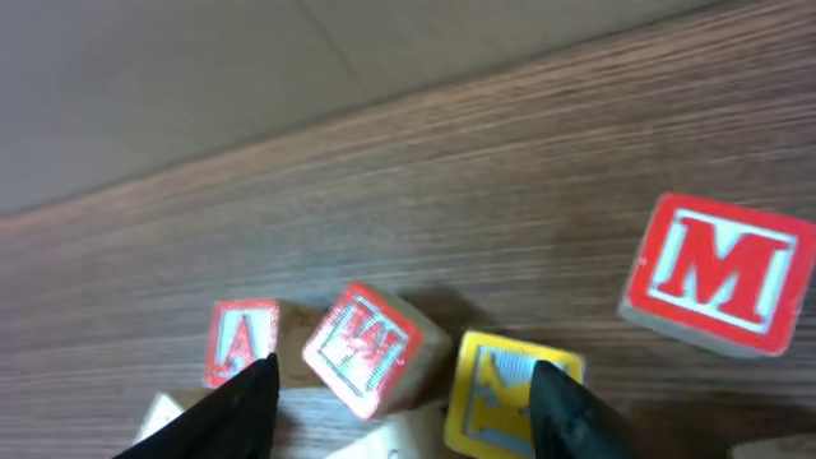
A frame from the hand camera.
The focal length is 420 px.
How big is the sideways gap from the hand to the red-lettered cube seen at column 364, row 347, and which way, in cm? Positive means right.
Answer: -1.2
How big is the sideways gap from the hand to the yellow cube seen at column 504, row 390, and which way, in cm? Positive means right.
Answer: +2.6
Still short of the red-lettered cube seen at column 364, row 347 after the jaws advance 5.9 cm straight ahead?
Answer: no
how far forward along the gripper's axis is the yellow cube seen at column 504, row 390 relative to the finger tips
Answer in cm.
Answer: 0.9
